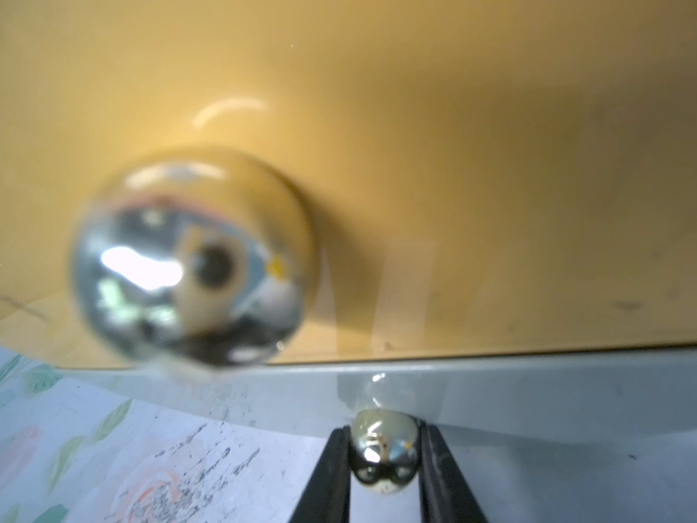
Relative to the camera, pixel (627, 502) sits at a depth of 10 centimetres.
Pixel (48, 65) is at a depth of 5 centimetres.
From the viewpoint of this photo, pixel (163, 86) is 5 centimetres away.
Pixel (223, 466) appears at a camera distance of 17 centimetres.
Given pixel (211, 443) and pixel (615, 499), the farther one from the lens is pixel (211, 443).
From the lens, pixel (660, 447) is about 10 centimetres away.
